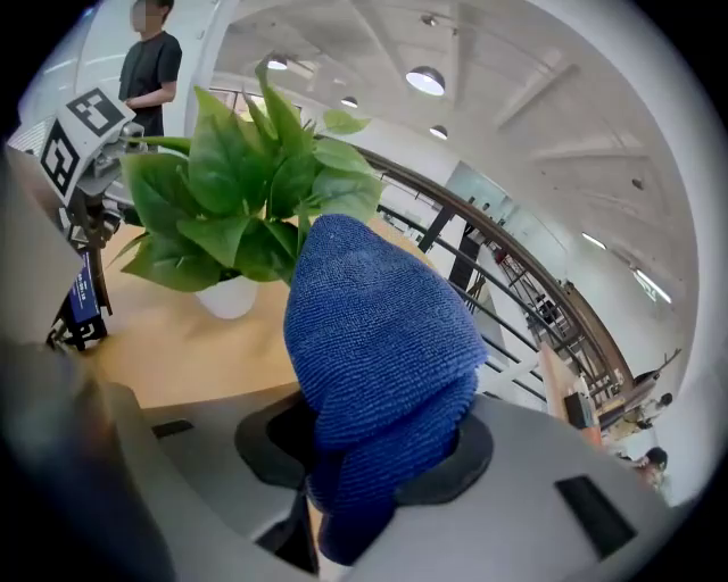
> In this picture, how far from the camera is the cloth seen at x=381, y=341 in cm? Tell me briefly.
Roughly 7 centimetres from the viewpoint.
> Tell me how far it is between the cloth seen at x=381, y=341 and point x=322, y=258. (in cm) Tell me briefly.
Around 5 centimetres.
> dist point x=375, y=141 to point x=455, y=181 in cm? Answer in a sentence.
They're about 251 centimetres apart.
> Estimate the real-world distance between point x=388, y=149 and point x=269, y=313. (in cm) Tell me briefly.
About 565 centimetres apart.
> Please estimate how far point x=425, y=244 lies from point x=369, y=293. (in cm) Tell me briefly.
Around 89 centimetres.
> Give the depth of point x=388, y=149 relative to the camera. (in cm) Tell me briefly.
403 centimetres from the camera.
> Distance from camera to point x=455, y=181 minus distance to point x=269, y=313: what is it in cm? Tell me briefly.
Estimated 364 centimetres.
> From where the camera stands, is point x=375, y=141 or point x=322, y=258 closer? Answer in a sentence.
Point x=322, y=258 is closest.
